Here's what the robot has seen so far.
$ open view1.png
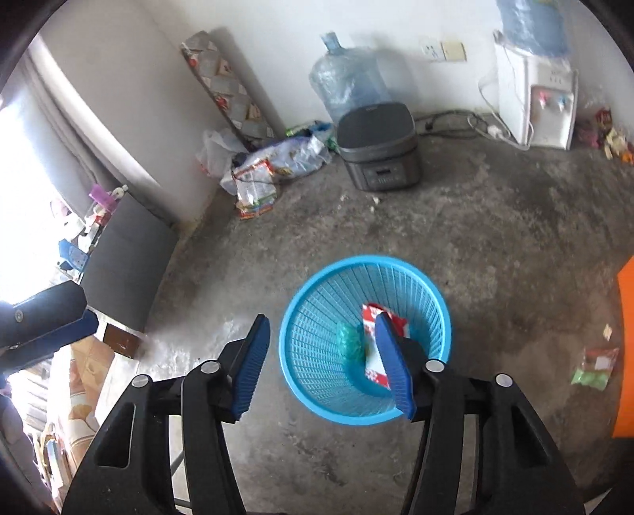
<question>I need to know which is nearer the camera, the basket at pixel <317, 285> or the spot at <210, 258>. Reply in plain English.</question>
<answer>Going with the basket at pixel <317, 285>.</answer>
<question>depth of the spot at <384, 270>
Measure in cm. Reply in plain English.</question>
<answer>Maybe 43.7 cm.</answer>
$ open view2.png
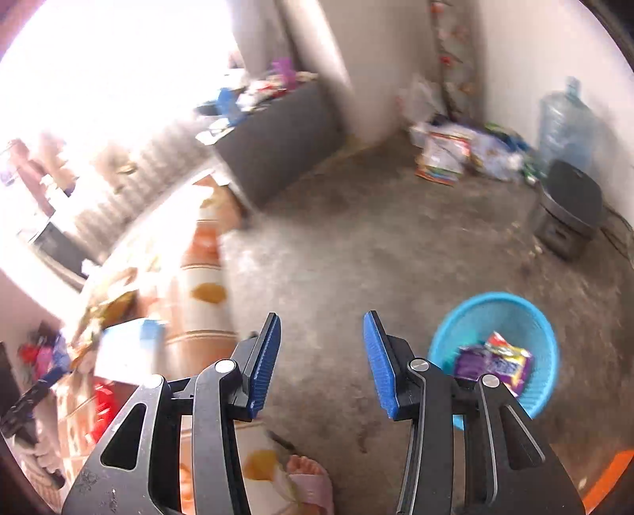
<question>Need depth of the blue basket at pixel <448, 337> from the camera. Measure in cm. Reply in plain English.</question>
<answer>Close to 34.8 cm.</answer>
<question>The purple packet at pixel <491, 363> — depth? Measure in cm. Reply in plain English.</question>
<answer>That's 34.6 cm.</answer>
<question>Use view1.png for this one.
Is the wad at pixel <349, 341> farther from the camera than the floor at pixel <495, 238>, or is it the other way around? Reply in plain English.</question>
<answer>The floor is the more distant one.</answer>
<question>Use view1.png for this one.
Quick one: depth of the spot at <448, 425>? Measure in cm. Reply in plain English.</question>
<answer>Roughly 5.2 cm from the viewpoint.</answer>
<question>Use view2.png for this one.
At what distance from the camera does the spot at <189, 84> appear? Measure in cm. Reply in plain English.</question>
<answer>It's roughly 149.2 cm from the lens.</answer>
